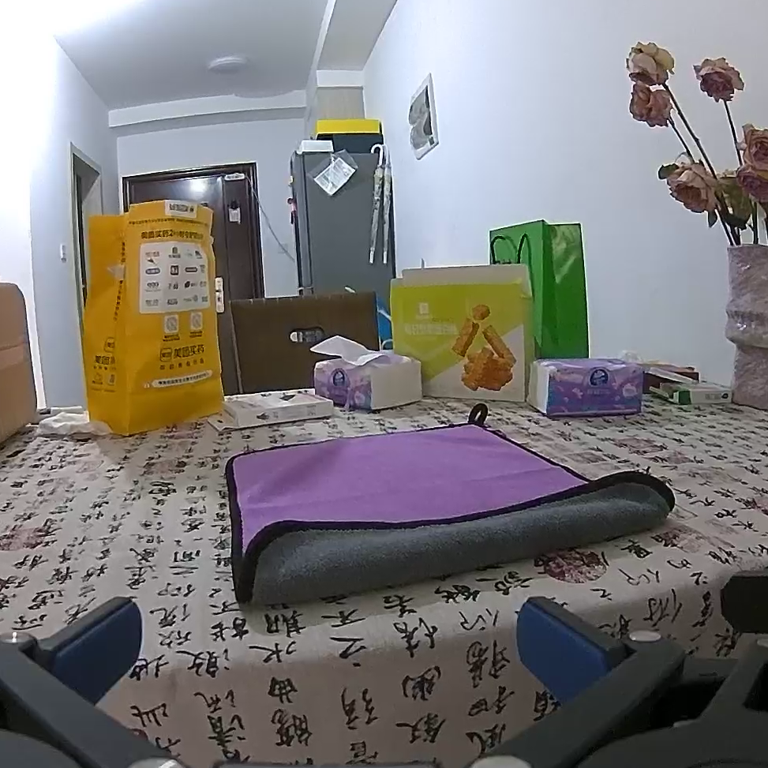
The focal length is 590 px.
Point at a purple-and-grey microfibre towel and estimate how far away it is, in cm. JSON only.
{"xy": [413, 500], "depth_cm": 44.3}
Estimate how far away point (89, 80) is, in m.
3.43
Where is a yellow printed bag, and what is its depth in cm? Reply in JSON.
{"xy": [151, 327], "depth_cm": 73.0}
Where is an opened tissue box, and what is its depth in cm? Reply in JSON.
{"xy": [369, 378], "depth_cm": 78.4}
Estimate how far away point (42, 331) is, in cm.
283.6
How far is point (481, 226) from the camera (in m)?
2.04
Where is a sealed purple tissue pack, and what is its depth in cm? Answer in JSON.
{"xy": [590, 387], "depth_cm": 68.4}
